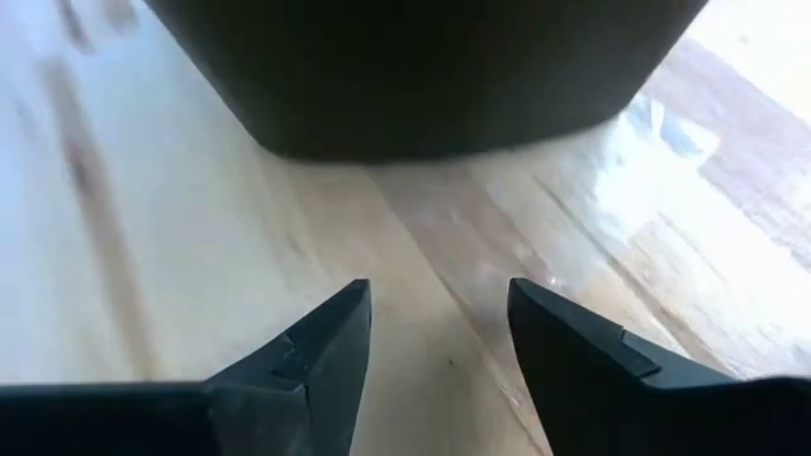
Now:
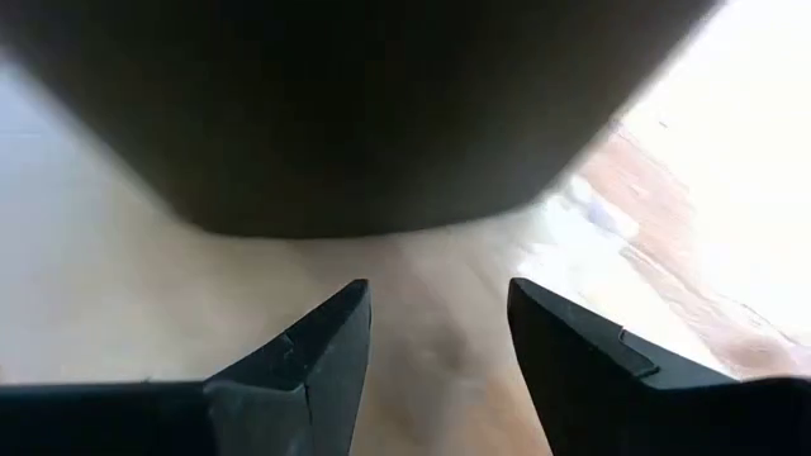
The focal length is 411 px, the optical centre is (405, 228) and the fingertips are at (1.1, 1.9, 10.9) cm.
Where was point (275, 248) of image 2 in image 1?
[354, 177]
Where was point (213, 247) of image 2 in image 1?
[299, 177]
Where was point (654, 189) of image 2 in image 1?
[736, 104]
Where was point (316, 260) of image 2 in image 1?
[392, 191]
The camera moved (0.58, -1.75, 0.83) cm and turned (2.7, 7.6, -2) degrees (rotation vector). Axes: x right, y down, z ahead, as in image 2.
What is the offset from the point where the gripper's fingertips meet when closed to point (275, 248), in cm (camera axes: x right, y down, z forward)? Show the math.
Match in image 1: (354, 177)
Lens distortion: small
With the camera's turn undone = (354, 177) rotated by (-2.7, -7.6, 2) degrees = (299, 193)
Parallax in y = 193 − 248 = -55 px
Pixels from centre = 193 − 228 = -35 px
Depth = (focal length × move down − pixels from centre × move ahead) ÷ parallax = (411 × (-1.75) − (-35) × 0.83) ÷ (-55) = (-719.25 − (-29.05)) ÷ (-55) = -690.2 ÷ (-55) = 12.5 cm
Right of the camera = (x − centre x) × depth ÷ focal length = (275 − 405) × 12.5 ÷ 411 = -4.0 cm
Down from the camera = (y − centre y) × depth ÷ focal length = (248 − 228) × 12.5 ÷ 411 = 0.6 cm
Offset = (right, down, depth) − fingertips = (-4.0, 0.6, 12.5) − (1.1, 1.9, 10.9) = (-5.1, -1.3, 1.6) cm
If I closed now, would that point be between the fingertips? no
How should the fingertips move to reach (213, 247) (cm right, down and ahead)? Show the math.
Match in image 1: (299, 177)
Lens distortion: small
With the camera's turn undone = (299, 177) rotated by (-2.7, -7.6, 2) degrees = (241, 190)
Parallax in y = 190 − 247 = -57 px
Pixels from centre = 190 − 228 = -38 px
Depth = (focal length × move down − pixels from centre × move ahead) ÷ parallax = (411 × (-1.75) − (-38) × 0.83) ÷ (-57) = (-719.25 − (-31.54)) ÷ (-57) = -687.71 ÷ (-57) = 12.1 cm
Right of the camera = (x − centre x) × depth ÷ focal length = (213 − 405) × 12.1 ÷ 411 = -5.7 cm
Down from the camera = (y − centre y) × depth ÷ focal length = (247 − 228) × 12.1 ÷ 411 = 0.6 cm
Offset = (right, down, depth) − fingertips = (-5.7, 0.6, 12.1) − (1.1, 1.9, 10.9) = (-6.8, -1.3, 1.2) cm
If I closed now, would that point be between the fingertips? no
